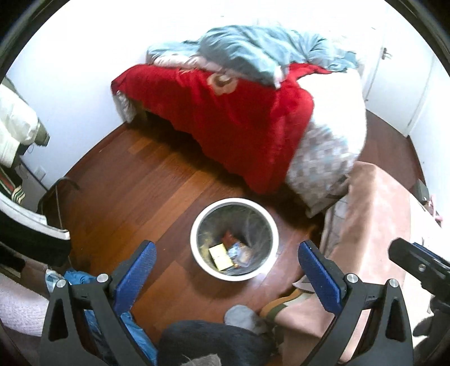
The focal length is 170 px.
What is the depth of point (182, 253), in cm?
69.8
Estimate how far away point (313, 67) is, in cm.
80.8
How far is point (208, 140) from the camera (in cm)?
77.1
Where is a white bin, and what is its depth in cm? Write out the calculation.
Pixel: (197, 254)
Edges: (189, 239), (278, 239)
Size in the image = 278 - 189 = 89 px
Real size ≈ 24.8 cm
Distance = focal length × real size / size in the image = 170 × 24.8 / 89 = 47.4 cm
